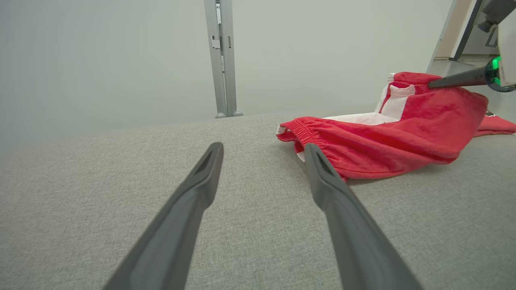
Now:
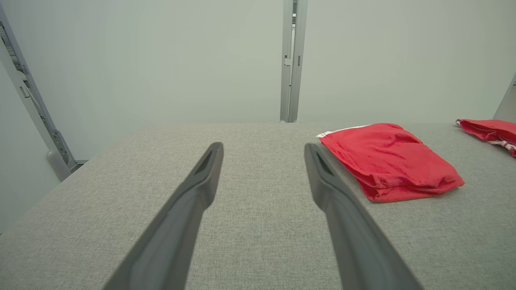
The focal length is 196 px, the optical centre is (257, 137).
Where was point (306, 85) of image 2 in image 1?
[241, 71]
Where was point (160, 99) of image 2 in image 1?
[54, 101]
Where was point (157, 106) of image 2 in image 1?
[53, 111]
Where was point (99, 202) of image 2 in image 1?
out of view
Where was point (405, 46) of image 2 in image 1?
[338, 25]
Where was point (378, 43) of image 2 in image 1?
[311, 22]
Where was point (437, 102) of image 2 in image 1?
[369, 81]
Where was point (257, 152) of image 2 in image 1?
[170, 168]
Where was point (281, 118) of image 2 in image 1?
[219, 110]
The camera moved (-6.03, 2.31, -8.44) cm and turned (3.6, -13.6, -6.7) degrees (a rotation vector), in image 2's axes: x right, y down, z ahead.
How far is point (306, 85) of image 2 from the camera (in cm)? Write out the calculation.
Same point in image 1: (241, 71)
Lens distortion: small
With the camera's turn undone = (241, 71) rotated by (-3.6, 13.6, 6.7) degrees = (295, 85)
Shift in x = 295 - 306 = -11 px
Pixels from centre = 295 - 257 = 38 px
Depth = (focal length × move right - pixels from centre × move ahead) / shift = (196 × (-6.03) - 38 × (-8.44)) / (-11) = (-1181.88 - (-320.72)) / (-11) = -861.16 / (-11) = 78.3 cm
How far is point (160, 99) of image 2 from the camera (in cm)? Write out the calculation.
Same point in image 1: (54, 101)
Lens distortion: too large to triangulate
Depth by eye ≈ 80.1 cm
